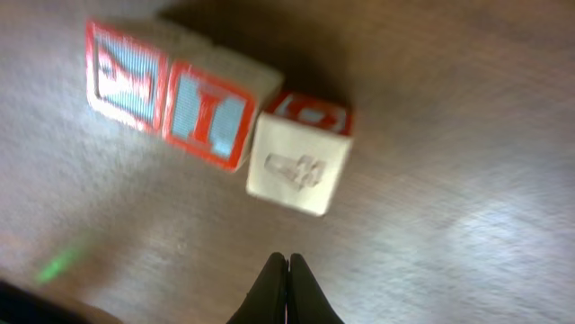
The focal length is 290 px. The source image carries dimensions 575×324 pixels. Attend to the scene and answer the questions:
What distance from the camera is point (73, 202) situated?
180 mm

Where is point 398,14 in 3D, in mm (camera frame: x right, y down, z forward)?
(37, -48, 95)

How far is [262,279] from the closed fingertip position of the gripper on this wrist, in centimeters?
2.3

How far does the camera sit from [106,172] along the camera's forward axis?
0.161m

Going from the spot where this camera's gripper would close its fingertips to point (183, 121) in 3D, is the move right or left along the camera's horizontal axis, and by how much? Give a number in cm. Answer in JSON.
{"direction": "left", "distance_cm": 3.3}

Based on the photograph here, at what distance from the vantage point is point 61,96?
144 millimetres

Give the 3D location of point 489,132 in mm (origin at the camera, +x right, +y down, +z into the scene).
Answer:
(73, -10, 104)

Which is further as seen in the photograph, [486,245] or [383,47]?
[486,245]

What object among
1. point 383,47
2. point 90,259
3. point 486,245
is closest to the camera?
point 383,47

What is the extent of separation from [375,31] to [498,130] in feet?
0.185

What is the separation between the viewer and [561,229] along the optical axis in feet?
0.372

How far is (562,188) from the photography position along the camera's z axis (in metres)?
0.106

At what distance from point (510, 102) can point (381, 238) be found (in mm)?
75

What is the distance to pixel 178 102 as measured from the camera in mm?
93

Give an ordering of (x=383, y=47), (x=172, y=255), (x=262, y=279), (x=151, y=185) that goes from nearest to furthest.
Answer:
(x=262, y=279) < (x=383, y=47) < (x=151, y=185) < (x=172, y=255)

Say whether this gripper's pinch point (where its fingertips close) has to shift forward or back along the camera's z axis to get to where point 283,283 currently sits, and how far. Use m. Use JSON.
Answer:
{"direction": "back", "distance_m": 0.020}

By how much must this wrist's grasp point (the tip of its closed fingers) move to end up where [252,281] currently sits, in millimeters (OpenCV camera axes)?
(-19, 36, 78)

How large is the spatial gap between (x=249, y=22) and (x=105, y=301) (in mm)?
238

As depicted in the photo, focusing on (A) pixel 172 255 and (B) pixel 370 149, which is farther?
(A) pixel 172 255

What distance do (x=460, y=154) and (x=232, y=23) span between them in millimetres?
99

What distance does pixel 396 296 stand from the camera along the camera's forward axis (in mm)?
150

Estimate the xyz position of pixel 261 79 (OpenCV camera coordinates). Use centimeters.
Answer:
(-0.8, -2.8, 10.0)

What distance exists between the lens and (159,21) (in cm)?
11.2

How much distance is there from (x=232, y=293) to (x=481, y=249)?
0.139 meters

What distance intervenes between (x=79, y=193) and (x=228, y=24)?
0.464 feet

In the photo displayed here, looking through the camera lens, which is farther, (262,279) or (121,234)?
(121,234)

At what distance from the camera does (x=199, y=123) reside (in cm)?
9.5
